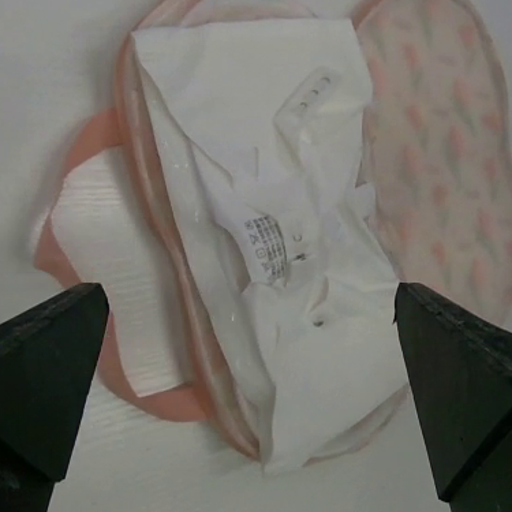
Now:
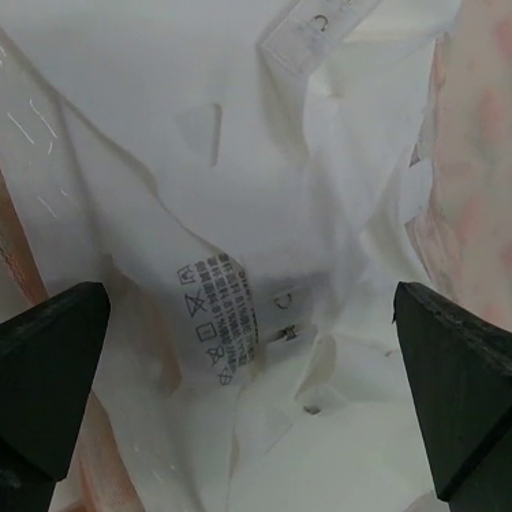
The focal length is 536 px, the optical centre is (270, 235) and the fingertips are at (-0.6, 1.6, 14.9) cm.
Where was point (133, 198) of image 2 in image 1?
[223, 188]
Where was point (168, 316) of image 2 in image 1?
[241, 244]
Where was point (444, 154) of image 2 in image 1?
[381, 181]
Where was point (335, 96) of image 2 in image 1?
[314, 144]
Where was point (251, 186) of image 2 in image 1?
[278, 185]
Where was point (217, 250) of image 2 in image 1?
[263, 213]
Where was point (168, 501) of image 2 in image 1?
[244, 366]
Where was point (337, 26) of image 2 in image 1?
[311, 107]
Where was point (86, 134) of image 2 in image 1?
[202, 157]
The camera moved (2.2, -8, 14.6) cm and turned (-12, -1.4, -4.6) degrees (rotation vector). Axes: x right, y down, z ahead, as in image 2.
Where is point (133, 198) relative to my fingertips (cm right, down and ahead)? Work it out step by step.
Match in image 1: (223, 188)
Lens distortion: small
Corrected for the turn = (223, 188) rotated by (12, 1.4, 4.6) degrees = (243, 68)
Shift in y = 68 − 198 = -130 px
Pixels from centre = 68 − 235 = -167 px
Depth = (focal length × move down − pixels from centre × move ahead) / shift = (536 × (-8) − (-167) × 14.6) / (-130) = (-4288 − (-2438.2)) / (-130) = -1849.8 / (-130) = 14.2 cm
Right of the camera = (x − centre x) × depth / focal length = (133 − 270) × 14.2 / 536 = -3.6 cm
Down from the camera = (y − centre y) × depth / focal length = (198 − 235) × 14.2 / 536 = -1.0 cm
From the fingertips = (right, down, depth) − fingertips = (-3.6, -1.0, 14.2) − (-0.6, 1.6, 14.9) = (-3.0, -2.6, -0.7) cm
Between the fingers? no
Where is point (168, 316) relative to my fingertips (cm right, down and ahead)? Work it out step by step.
Match in image 1: (241, 244)
Lens distortion: small
Corrected for the turn = (241, 244) rotated by (12, 1.4, 4.6) degrees = (258, 129)
Shift in y = 129 − 316 = -187 px
Pixels from centre = 129 − 235 = -106 px
Depth = (focal length × move down − pixels from centre × move ahead) / shift = (536 × (-8) − (-106) × 14.6) / (-187) = (-4288 − (-1547.6)) / (-187) = -2740.4 / (-187) = 14.7 cm
Right of the camera = (x − centre x) × depth / focal length = (168 − 270) × 14.7 / 536 = -2.8 cm
Down from the camera = (y − centre y) × depth / focal length = (316 − 235) × 14.7 / 536 = 2.2 cm
From the fingertips = (right, down, depth) − fingertips = (-2.8, 2.2, 14.7) − (-0.6, 1.6, 14.9) = (-2.2, 0.6, -0.2) cm
Between the fingers? maybe
